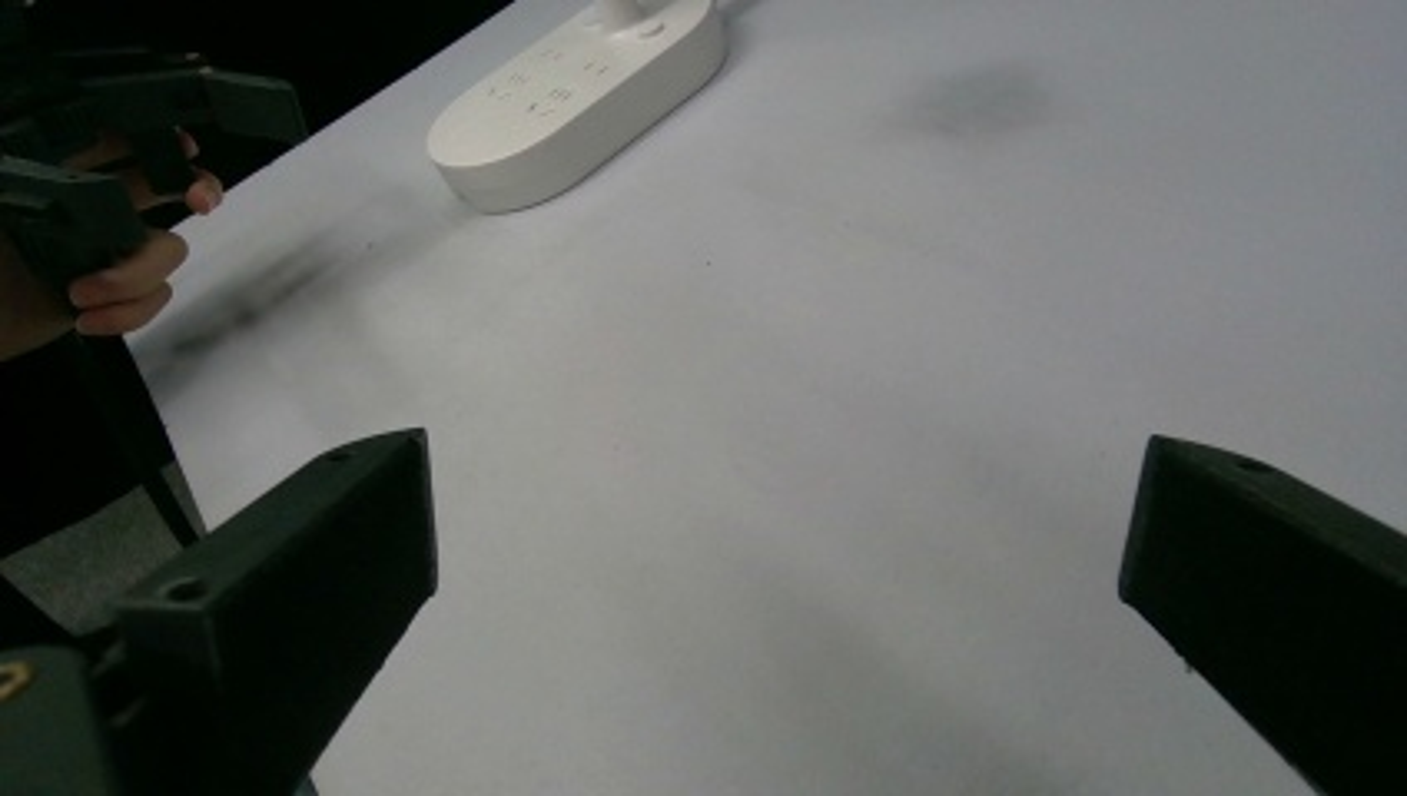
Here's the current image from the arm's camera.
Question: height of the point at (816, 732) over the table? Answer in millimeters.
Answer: 0 millimeters

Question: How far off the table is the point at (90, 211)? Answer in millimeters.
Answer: 111 millimeters

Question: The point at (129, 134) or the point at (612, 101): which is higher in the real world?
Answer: the point at (129, 134)

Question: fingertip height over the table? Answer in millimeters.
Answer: 94 millimeters

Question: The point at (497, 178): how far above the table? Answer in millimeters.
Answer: 21 millimeters

